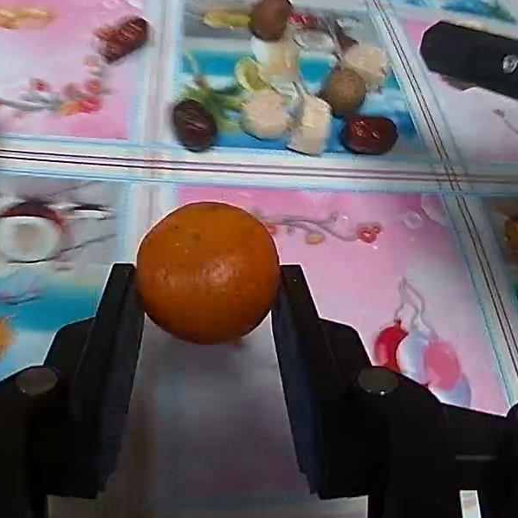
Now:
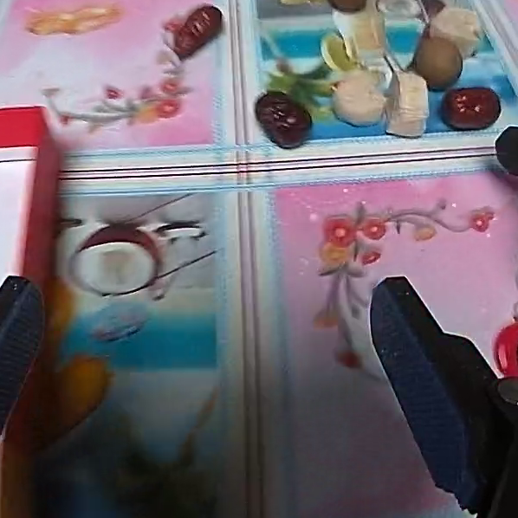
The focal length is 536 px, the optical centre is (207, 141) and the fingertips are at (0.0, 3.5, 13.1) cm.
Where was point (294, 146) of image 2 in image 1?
[201, 149]
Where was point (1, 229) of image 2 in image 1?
out of view
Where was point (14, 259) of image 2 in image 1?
out of view
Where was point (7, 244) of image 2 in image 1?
out of view
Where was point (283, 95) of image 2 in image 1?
[197, 104]
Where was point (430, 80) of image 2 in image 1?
[334, 107]
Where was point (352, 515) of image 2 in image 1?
[232, 488]
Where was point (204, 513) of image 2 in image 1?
[88, 473]
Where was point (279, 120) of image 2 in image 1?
[189, 124]
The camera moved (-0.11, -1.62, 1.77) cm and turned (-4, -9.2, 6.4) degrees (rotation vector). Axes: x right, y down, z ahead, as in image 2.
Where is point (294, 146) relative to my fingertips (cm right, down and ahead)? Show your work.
In image 1: (201, 149)
Lens distortion: small
Corrected for the turn = (201, 149) rotated by (4, 9.2, -6.4) degrees = (286, 107)
Parallax in y = 107 - 146 = -39 px
Pixels from centre = 107 - 141 = -34 px
Depth = (focal length * move down - pixels from centre * move ahead) / parallax = (536 * (-1.62) - (-34) * 1.77) / (-39) = (-868.32 - (-60.18)) / (-39) = -808.14 / (-39) = 20.7 cm
Right of the camera = (x - centre x) * depth / focal length = (294 - 207) * 20.7 / 536 = 3.4 cm
Down from the camera = (y - centre y) * depth / focal length = (146 - 141) * 20.7 / 536 = 0.2 cm
Offset = (right, down, depth) - fingertips = (3.4, 0.2, 20.7) - (0.0, 3.5, 13.1) = (3.4, -3.3, 7.6) cm
Between the fingers? no
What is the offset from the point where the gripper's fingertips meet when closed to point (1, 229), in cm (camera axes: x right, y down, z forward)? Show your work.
In image 1: out of view, so can't triangulate
Depth ~ 19.0 cm
Right of the camera ~ -7.8 cm
Down from the camera ~ 3.3 cm
Offset = (right, down, depth) - fingertips = (-7.8, 3.3, 19.0) - (0.0, 3.5, 13.1) = (-7.8, -0.2, 5.9) cm
Between the fingers? no
